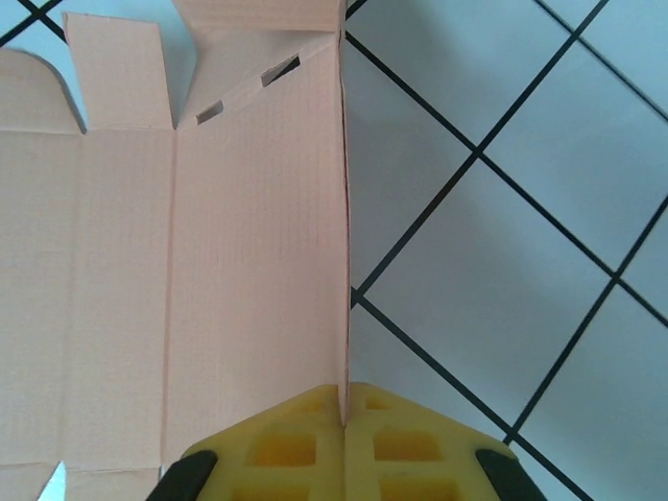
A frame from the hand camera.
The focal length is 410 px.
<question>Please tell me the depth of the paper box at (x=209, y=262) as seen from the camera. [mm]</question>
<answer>166 millimetres</answer>
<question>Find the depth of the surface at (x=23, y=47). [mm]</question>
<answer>188 millimetres</answer>
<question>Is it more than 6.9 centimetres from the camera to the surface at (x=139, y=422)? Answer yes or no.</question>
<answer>yes</answer>
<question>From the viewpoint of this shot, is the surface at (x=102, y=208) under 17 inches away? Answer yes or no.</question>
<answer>yes</answer>
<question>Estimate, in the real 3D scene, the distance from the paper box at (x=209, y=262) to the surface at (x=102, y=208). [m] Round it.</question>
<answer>0.06 metres</answer>
